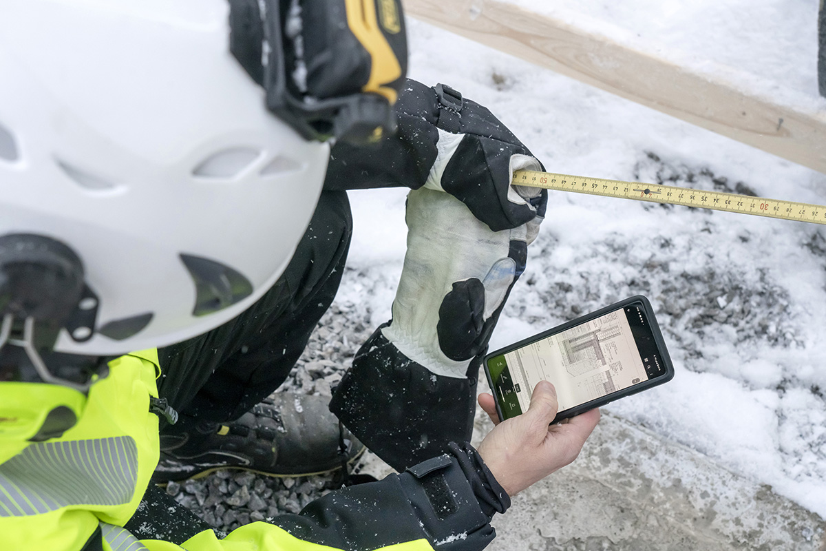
A gripper closing on the smartphone at (583,361) needs an opening of about 0.083 m.
Along its longest axis, the glove with white patch at (443,289) measures 0.342 m.
The longest measurement of the smartphone at (583,361) is around 0.166 m.
When the work boot at (261,442) and the glove with white patch at (443,289) are compared by distance to the camera, the closer is the glove with white patch.
